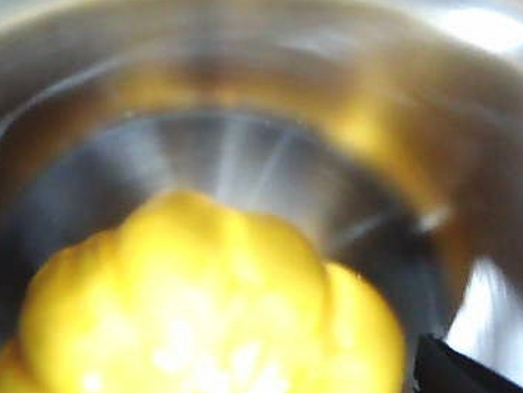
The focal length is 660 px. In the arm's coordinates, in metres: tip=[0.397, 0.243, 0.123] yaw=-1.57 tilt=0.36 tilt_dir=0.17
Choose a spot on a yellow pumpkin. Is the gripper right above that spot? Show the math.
Yellow pumpkin: pixel (207, 365)
Spot straight below the gripper: (194, 360)
Offset right in the picture ≈ 0.003 m
Offset up in the picture ≈ 0.005 m
Picture right, in the arm's axes = (cos(yaw), sin(yaw)) = (cos(-1.57), sin(-1.57)) = (0.001, -1.000)
Picture up, in the arm's axes = (-sin(yaw), cos(yaw)) = (1.000, 0.001)
Move = offset right × picture right + offset up × picture up = 0.003 × (0.001, -1.000) + 0.005 × (1.000, 0.001) = (0.005, -0.003) m
New position = tip + move = (0.397, 0.243) + (0.005, -0.003) = (0.402, 0.240) m
Distance to move = √(0.005² + (-0.003)²) = 0.006 m
Lined up (within 0.02 m)? 0.006 < 0.02, so yes
